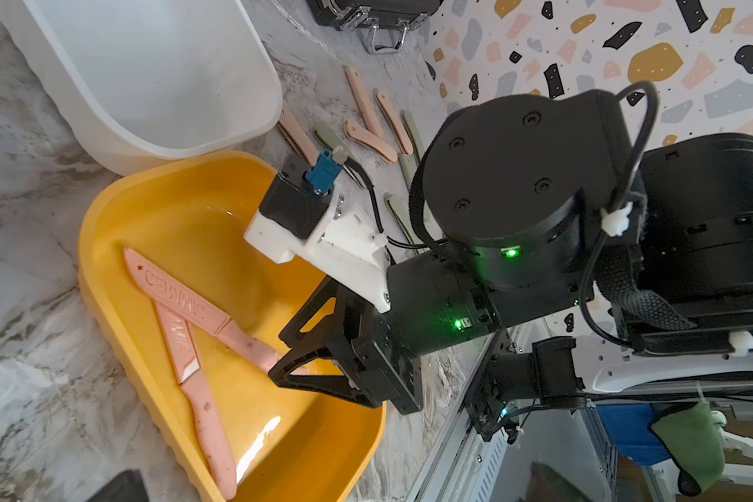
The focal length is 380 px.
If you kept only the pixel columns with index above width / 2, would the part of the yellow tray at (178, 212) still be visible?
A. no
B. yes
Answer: A.
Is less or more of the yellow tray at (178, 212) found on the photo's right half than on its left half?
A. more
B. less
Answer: B.
